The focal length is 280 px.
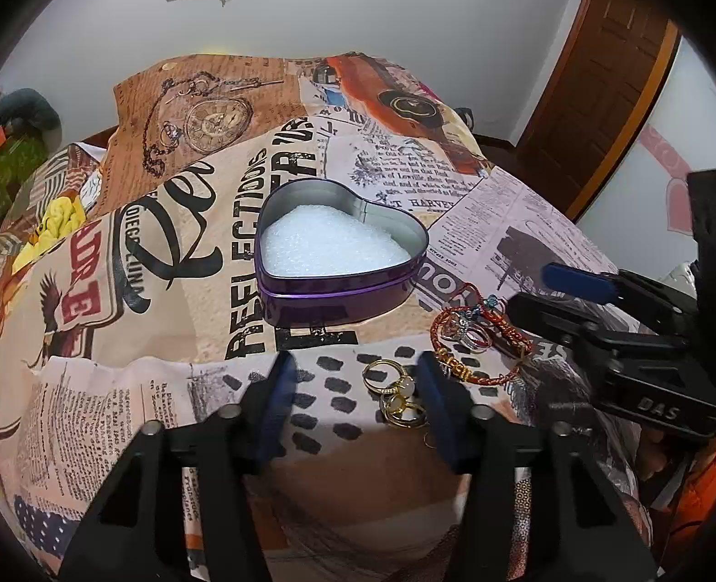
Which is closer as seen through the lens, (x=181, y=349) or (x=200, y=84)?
(x=181, y=349)

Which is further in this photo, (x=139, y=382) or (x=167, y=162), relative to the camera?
(x=167, y=162)

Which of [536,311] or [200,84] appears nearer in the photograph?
[536,311]

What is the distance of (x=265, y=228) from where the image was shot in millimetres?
157

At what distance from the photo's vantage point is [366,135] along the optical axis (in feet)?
0.916

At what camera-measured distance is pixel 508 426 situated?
0.066m

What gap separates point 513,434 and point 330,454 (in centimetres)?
6.9

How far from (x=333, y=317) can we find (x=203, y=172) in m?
0.217

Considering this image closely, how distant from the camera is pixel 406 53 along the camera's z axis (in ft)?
3.518

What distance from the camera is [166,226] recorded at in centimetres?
18.6

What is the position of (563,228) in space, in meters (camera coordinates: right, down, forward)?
(0.235, -0.071, 0.252)

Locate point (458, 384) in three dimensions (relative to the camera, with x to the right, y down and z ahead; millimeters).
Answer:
(36, 34, 92)

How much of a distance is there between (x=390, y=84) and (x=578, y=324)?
2.273ft

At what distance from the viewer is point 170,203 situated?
19.6 centimetres

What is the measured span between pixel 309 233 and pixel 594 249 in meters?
0.326

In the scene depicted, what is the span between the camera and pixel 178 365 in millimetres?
120

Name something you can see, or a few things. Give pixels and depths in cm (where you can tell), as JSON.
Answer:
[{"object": "purple heart-shaped tin", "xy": [338, 263], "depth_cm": 15.1}, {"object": "red beaded bracelet", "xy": [484, 340]}]

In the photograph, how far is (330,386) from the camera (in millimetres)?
122
